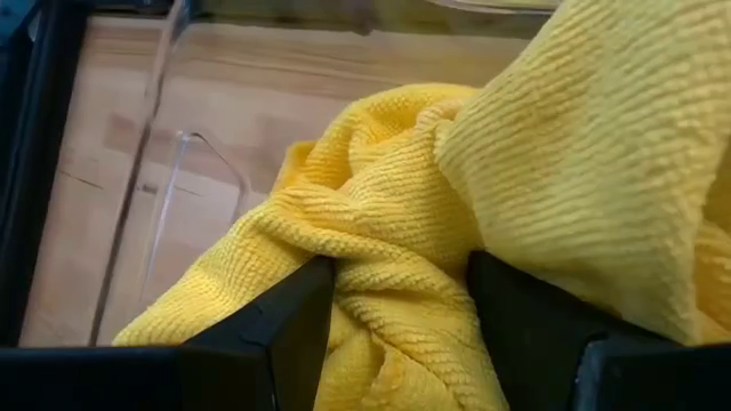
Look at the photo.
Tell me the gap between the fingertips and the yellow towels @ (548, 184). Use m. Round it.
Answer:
The fingertips are 0.05 meters from the yellow towels @ (548, 184).
